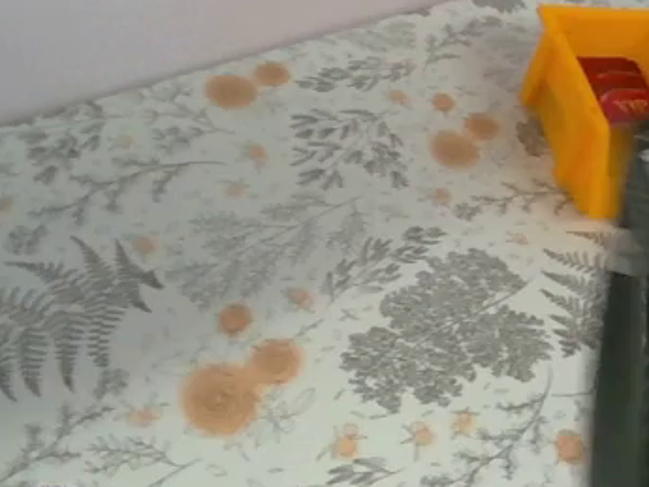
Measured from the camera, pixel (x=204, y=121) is 61.8 cm away.
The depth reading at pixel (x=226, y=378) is 48.8 cm.
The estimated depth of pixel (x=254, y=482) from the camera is 45.1 cm.
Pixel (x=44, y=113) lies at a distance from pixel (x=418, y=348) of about 31.9 cm.
